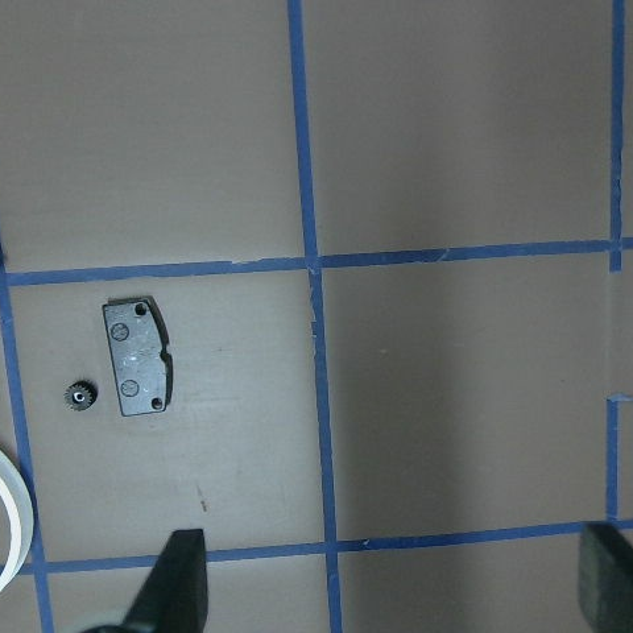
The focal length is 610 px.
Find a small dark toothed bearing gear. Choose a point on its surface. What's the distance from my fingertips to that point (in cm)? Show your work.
Where the fingertips would meet: pixel (388, 538), depth ≈ 16.0 cm
Small dark toothed bearing gear: pixel (81, 394), depth ≈ 47.7 cm
Forward = object depth - fingertip depth = 47.7 - 16.0 = 31.7 cm
Right of the fingertips ≈ -21.5 cm
Down from the fingertips ≈ 0.2 cm
Straight-line distance = √(forward² + right² + down²) = √(31.7² + (-21.5)² + 0.2²) = 38.3 cm
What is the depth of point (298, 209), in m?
0.472
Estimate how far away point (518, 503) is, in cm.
51.8
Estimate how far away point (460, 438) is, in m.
0.507
